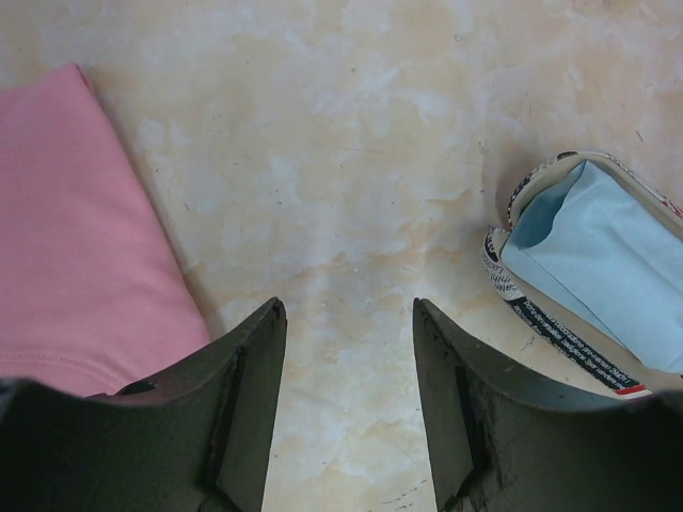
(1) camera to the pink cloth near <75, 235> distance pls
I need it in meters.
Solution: 0.18
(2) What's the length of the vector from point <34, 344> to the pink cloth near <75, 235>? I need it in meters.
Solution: 0.05
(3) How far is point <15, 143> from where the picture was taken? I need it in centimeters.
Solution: 17
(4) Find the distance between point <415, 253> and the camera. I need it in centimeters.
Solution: 23
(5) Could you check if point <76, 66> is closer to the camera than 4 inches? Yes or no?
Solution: No
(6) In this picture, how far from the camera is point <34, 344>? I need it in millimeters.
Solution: 174
